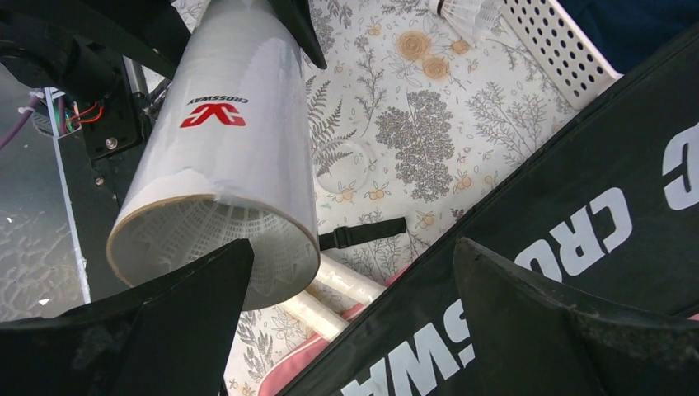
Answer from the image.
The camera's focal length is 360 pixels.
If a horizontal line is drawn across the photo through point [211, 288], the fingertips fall above it.
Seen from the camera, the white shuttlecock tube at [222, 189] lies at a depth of 95 mm.
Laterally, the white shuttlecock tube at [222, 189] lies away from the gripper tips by 34 mm left.
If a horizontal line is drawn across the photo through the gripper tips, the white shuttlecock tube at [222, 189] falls above it.
